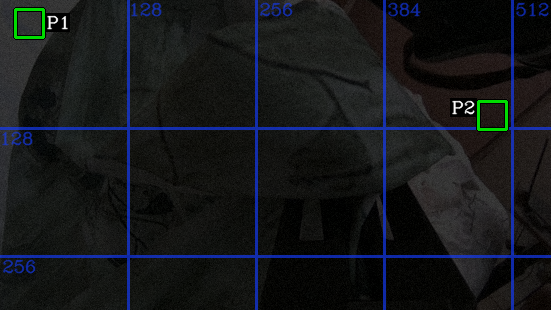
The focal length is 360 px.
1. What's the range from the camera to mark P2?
2.26 m
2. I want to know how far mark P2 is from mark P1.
2.44 m
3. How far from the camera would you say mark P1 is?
0.67 m
